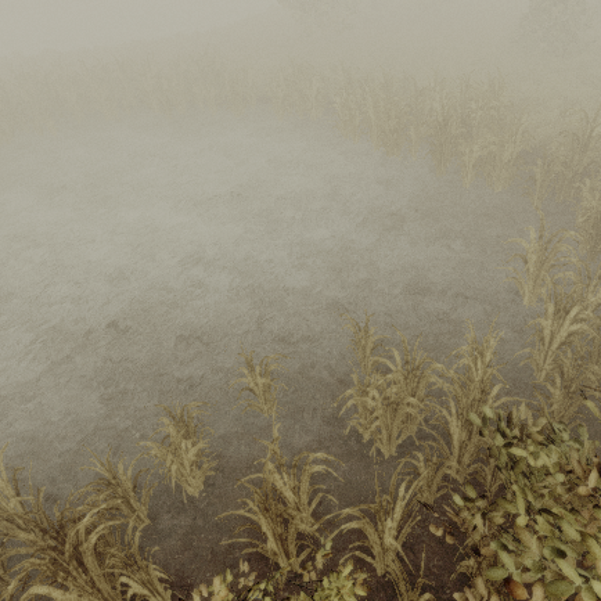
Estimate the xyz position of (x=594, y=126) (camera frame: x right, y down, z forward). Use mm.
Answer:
(6285, -3706, 8739)

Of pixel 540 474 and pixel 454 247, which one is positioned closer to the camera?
pixel 540 474

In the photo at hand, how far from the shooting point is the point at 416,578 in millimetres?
5178

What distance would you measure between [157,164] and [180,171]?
1141 mm

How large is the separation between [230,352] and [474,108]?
9141mm

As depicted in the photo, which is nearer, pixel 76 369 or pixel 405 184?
pixel 76 369

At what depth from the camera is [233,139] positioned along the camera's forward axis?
49.9ft

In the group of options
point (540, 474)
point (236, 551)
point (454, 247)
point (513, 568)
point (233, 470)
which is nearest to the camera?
point (513, 568)

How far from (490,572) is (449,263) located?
681cm

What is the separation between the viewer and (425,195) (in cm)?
1102

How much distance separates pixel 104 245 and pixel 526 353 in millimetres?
9601

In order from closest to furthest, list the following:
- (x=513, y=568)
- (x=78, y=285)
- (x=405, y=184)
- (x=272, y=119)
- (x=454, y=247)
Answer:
(x=513, y=568) < (x=454, y=247) < (x=78, y=285) < (x=405, y=184) < (x=272, y=119)

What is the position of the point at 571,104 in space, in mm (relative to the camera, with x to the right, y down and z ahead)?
(8600, -6216, 12967)

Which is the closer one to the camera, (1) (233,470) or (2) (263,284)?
(1) (233,470)

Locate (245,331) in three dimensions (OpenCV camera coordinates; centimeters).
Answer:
(-98, 53, 831)

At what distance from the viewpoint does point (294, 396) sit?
7.13m

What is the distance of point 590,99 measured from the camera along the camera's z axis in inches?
529

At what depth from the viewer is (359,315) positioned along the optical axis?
325 inches

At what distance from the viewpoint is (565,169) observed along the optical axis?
31.3 feet

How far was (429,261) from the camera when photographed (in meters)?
9.13

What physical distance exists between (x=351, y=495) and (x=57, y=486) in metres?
4.01

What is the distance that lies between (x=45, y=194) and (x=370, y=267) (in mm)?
10408

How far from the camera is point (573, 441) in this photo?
389 centimetres
